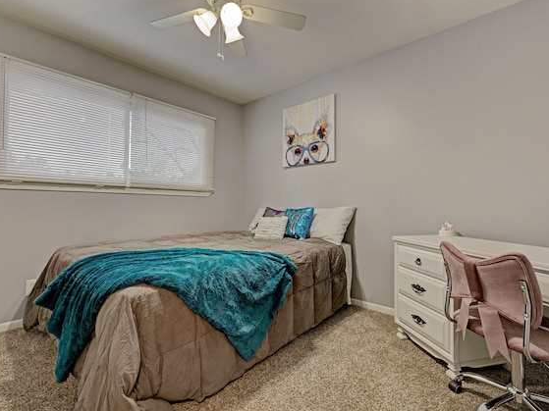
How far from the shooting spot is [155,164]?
3.10 m

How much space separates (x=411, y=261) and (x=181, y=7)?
2587mm

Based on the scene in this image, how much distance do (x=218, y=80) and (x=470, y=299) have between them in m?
3.25

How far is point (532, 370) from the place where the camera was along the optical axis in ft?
5.14

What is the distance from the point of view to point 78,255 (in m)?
1.85

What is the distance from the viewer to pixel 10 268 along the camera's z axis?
2267 millimetres

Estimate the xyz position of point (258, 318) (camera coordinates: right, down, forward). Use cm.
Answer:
(-9, 71, 167)

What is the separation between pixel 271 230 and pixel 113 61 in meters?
2.39

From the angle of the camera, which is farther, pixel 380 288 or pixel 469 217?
pixel 380 288

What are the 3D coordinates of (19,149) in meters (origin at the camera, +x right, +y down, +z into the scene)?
(-2.08, -0.46, 2.26)

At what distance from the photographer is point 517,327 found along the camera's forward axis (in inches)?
47.4

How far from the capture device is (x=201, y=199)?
3569mm

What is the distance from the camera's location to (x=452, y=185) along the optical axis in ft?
6.99

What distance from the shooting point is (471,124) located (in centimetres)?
203

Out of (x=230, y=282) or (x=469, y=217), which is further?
(x=469, y=217)

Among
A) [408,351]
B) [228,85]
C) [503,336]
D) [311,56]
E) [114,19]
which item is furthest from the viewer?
[228,85]

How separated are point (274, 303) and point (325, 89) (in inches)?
95.1

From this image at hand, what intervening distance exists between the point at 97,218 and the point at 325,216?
7.51ft

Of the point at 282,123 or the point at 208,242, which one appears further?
the point at 282,123

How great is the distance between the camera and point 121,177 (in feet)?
9.31

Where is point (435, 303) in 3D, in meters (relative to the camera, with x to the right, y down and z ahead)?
(1.04, 0.63, 1.65)

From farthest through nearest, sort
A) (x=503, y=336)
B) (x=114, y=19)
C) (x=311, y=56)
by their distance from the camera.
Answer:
(x=311, y=56) → (x=114, y=19) → (x=503, y=336)

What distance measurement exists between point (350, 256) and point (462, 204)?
43.7 inches
